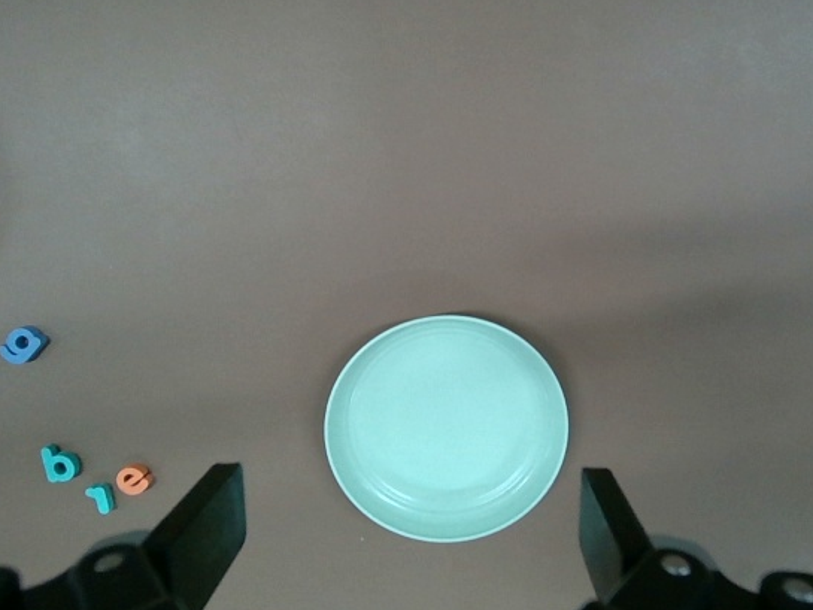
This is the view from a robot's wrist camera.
Width across the green plate, please. I need it in centimeters. Answer: 19.7
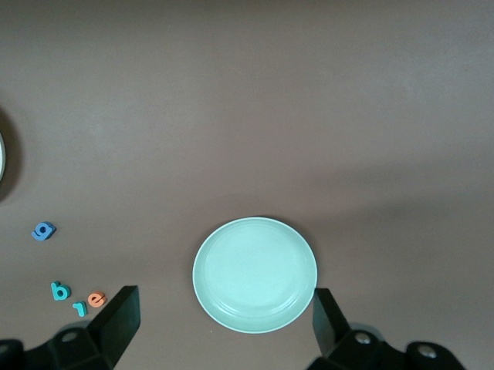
Width across the blue plate at (x=255, y=274), please. I need it in centimeters. Answer: 19.7
